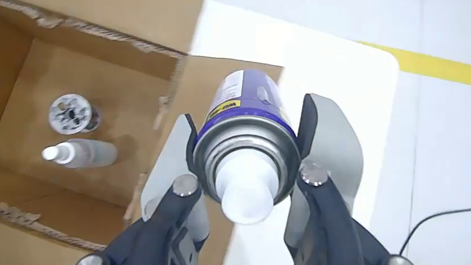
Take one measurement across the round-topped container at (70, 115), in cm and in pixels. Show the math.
Actual size ≈ 6.6 cm
Edges: (48, 117), (97, 111)
Size in pixels = √((97 - 48)² + (117 - 111)²) = 49 px
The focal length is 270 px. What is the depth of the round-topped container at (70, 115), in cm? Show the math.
Depth = focal length × actual size / size in pixels = 270 × 6.6 / 49 = 36.4 cm
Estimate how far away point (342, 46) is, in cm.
50.2
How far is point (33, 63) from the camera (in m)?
0.429
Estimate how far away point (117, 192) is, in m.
0.415
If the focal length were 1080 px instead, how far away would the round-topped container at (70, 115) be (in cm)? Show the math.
Depth = focal length × actual size / size in pixels = 1080 × 6.6 / 49 = 145.5 cm
